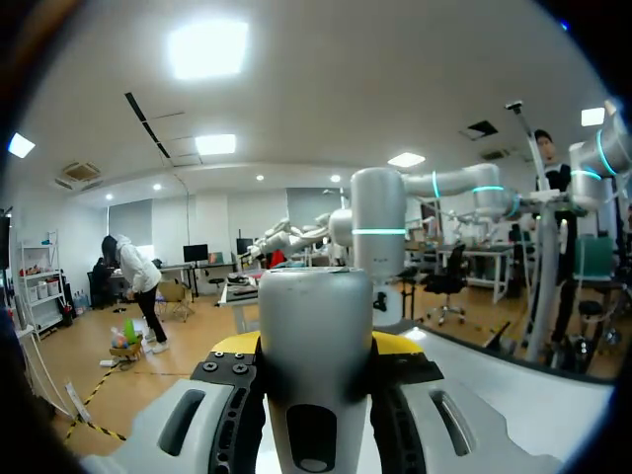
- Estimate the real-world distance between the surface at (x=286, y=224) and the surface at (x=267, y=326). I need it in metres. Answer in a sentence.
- The actual distance between the surface at (x=286, y=224) and the surface at (x=267, y=326) is close to 2.50 metres.
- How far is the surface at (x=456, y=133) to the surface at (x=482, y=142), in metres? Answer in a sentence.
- A straight line from the surface at (x=456, y=133) to the surface at (x=482, y=142) would be 0.73 metres long.
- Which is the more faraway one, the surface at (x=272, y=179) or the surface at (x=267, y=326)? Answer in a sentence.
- Between the surface at (x=272, y=179) and the surface at (x=267, y=326), the one lying at greater depth is the surface at (x=272, y=179).
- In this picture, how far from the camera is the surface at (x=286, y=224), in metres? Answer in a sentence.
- From the lens, the surface at (x=286, y=224) is about 2.53 metres away.
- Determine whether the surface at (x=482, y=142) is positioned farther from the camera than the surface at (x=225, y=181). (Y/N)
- N
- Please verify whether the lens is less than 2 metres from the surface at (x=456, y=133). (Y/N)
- N
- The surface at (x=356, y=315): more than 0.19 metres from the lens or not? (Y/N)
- N
